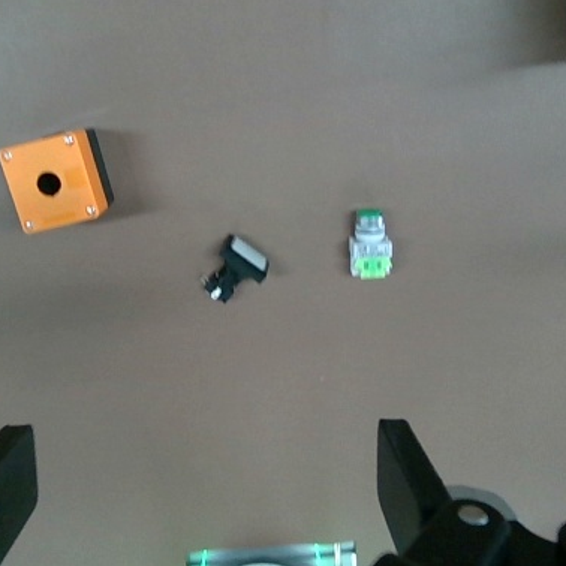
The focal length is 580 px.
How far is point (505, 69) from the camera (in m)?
0.54
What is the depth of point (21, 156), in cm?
50.0
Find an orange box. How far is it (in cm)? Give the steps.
Position in the image: (57, 180)
Endpoints: (11, 193), (104, 169)
Apparent size = sqrt((104 - 11)^2 + (193 - 169)^2) = 96 px
Real size ≈ 8.3 cm
Distance = focal length * real size / apparent size = 580 * 8.3 / 96 = 50.1 cm
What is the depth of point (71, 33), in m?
0.54
